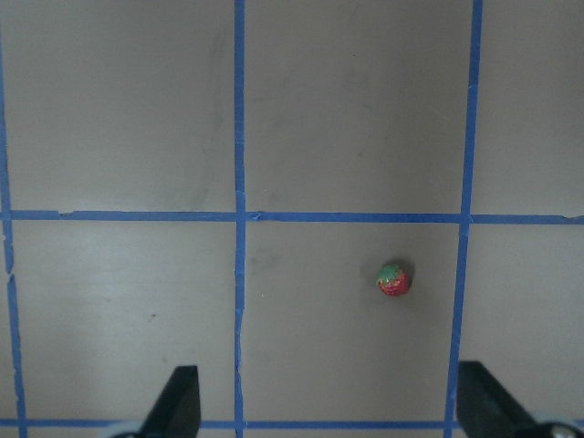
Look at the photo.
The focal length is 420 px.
Operator: What is the distance between the camera and pixel [360, 33]?
Robot: 41.6 cm
Operator: Report the depth value at pixel [253, 169].
Robot: 43.4 cm
Operator: Estimate depth: pixel [220, 113].
Robot: 42.6 cm
